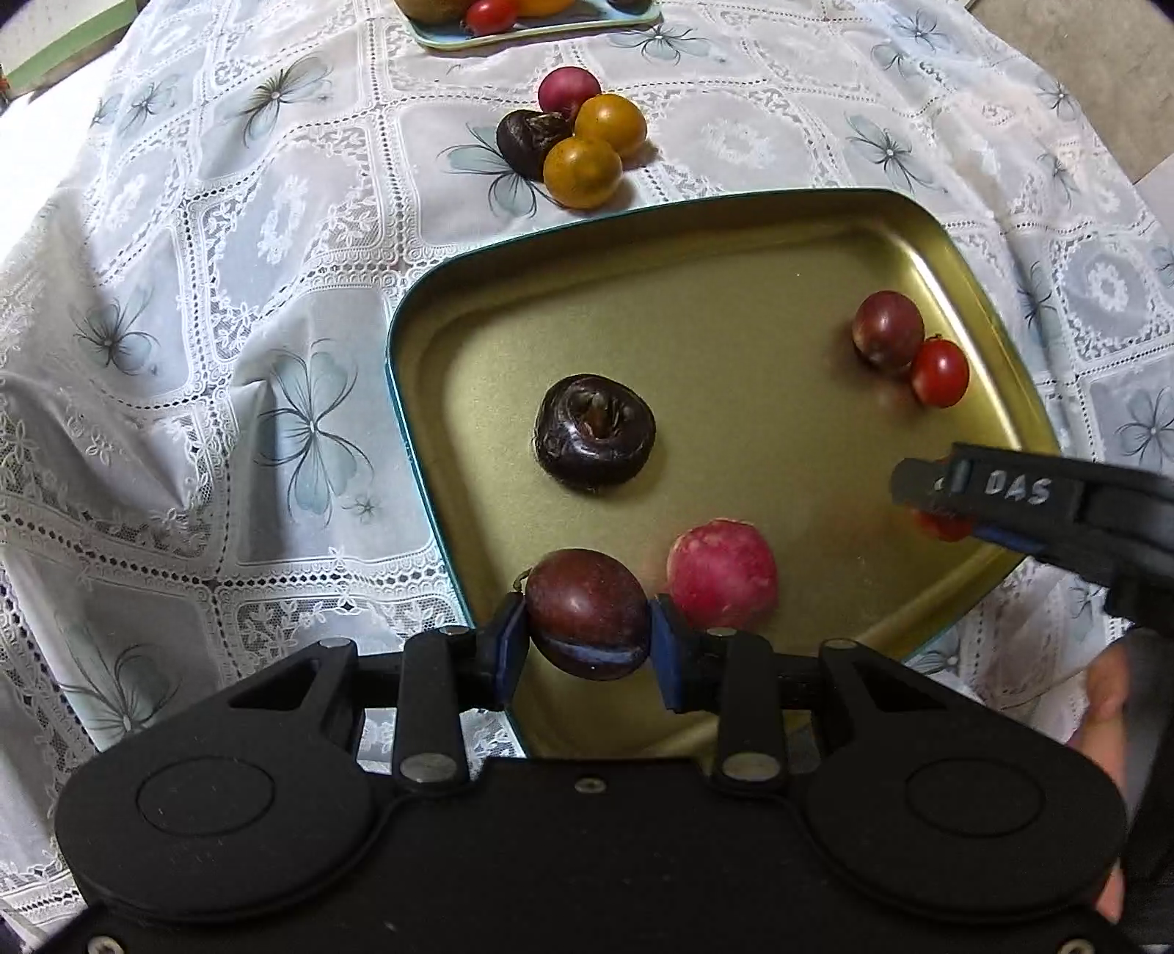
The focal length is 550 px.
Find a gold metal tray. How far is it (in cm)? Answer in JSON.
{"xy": [719, 306], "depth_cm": 24.1}
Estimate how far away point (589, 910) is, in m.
0.040
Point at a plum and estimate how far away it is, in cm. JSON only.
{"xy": [585, 601], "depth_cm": 13.2}
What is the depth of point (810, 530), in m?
0.226
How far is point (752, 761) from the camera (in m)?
0.061
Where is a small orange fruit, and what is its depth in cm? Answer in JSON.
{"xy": [580, 170], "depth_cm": 22.3}
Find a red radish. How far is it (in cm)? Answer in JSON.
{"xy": [723, 574], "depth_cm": 18.4}
